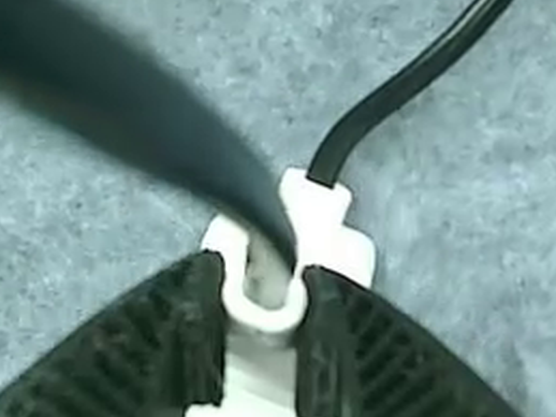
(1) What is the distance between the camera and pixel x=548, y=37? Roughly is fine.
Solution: 151mm
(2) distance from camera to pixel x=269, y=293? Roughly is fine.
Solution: 128mm
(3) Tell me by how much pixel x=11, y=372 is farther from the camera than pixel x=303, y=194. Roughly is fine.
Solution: 27mm
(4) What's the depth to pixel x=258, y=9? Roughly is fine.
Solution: 157mm
